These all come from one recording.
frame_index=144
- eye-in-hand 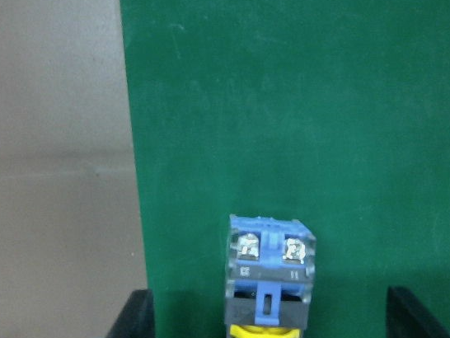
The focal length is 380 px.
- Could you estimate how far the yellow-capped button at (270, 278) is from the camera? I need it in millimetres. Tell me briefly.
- Close to 138 millimeters.
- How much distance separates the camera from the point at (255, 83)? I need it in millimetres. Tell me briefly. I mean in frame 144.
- 152 millimeters.
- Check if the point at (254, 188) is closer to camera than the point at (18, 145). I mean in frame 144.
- Yes
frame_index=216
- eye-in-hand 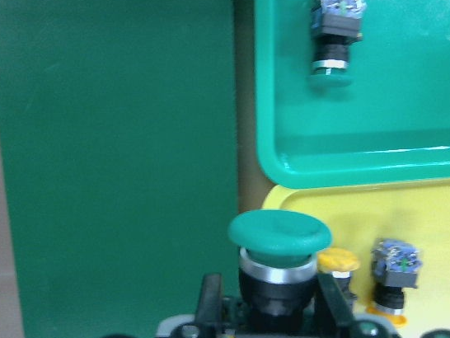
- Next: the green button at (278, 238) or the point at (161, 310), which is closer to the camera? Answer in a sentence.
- It's the green button at (278, 238).
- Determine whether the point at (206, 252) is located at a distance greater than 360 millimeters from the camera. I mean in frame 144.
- No
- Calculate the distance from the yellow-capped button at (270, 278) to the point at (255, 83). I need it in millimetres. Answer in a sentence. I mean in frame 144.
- I'd say 76 millimeters.
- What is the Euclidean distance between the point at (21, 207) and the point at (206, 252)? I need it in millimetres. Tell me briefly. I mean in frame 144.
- Roughly 142 millimeters.
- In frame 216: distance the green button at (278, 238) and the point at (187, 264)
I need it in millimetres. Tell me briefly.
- Looks like 142 millimeters.
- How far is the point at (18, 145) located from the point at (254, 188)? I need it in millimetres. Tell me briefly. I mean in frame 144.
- About 160 millimeters.
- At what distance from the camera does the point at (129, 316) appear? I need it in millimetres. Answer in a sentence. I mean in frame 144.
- It's about 126 millimeters away.
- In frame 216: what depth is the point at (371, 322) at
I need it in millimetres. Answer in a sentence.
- The point at (371, 322) sits about 114 millimeters away.
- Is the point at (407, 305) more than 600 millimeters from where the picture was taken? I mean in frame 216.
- No
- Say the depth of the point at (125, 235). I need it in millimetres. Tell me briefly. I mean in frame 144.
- 237 millimeters from the camera.
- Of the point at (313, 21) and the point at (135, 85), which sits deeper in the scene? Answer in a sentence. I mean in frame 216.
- The point at (313, 21) is more distant.
